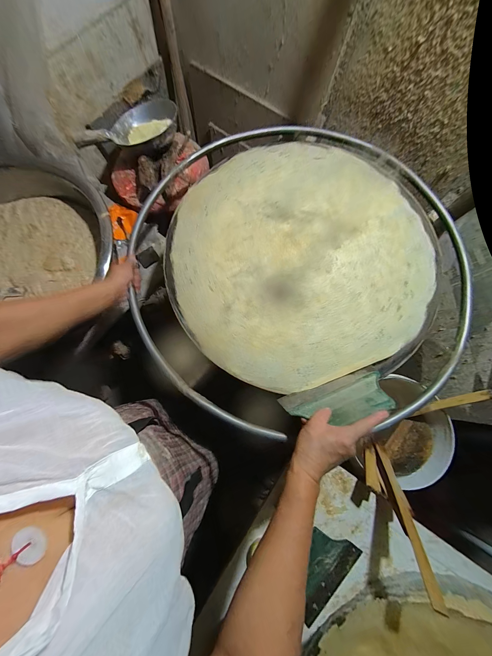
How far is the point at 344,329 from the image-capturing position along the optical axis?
1.630ft

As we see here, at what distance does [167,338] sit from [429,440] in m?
1.171

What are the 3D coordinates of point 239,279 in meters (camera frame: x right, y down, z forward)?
(-0.015, -0.110, 0.519)

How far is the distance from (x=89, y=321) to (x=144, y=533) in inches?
26.07

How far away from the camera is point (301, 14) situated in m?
0.614

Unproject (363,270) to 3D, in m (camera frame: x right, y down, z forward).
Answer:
(0.273, -0.134, 0.529)

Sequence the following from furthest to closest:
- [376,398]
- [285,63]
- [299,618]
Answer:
[285,63] → [376,398] → [299,618]

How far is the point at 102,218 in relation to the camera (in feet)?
1.976

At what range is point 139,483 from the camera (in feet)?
0.752

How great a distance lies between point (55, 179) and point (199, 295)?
1.996 ft

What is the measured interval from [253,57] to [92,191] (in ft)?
2.440

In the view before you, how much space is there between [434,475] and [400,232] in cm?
62.8

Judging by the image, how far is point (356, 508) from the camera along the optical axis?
1.910 feet

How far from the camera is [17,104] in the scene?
626mm

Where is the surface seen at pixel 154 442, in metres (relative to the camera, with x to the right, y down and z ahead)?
(-0.171, 0.213, 0.426)

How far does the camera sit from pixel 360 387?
16.69 inches

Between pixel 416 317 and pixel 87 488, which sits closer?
pixel 87 488

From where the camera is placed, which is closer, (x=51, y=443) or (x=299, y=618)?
(x=51, y=443)

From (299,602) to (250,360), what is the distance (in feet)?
1.093

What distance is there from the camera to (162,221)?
789 mm

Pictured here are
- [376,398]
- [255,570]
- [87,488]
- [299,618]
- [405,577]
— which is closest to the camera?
[87,488]

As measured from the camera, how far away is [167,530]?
0.704ft

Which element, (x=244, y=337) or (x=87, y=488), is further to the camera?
(x=244, y=337)
